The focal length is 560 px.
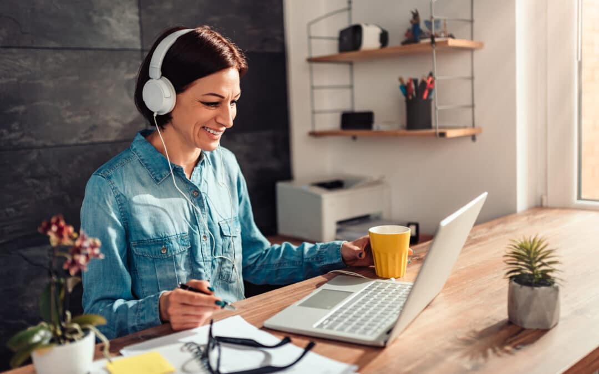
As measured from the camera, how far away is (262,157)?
8.01ft

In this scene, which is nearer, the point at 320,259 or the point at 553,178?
the point at 320,259

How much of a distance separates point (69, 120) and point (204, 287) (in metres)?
1.19

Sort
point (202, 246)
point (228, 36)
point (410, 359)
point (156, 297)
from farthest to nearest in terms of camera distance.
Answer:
point (228, 36) → point (202, 246) → point (156, 297) → point (410, 359)

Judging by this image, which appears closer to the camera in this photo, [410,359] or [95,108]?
[410,359]

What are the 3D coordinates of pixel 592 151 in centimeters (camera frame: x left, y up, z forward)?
(-104, 13, 200)

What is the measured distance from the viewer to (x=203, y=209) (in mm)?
1346

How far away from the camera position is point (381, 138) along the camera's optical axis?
2.44 meters

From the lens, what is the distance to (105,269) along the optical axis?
1.11 metres

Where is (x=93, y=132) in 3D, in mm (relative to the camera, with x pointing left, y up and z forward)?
(723, 193, 1974)

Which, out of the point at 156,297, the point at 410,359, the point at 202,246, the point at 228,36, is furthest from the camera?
the point at 228,36

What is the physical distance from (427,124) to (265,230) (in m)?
0.84

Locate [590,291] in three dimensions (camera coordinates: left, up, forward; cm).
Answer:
(-58, -21, 111)

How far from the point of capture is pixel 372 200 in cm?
239

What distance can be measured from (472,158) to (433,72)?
364 millimetres

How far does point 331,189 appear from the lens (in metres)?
2.36

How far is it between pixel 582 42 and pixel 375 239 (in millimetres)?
1285

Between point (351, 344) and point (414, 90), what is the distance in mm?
1438

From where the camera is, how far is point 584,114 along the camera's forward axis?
2.00 metres

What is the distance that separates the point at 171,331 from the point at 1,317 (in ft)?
3.72

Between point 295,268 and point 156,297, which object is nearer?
point 156,297

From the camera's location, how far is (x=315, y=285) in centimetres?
119

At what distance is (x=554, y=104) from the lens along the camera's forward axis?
2.05 metres
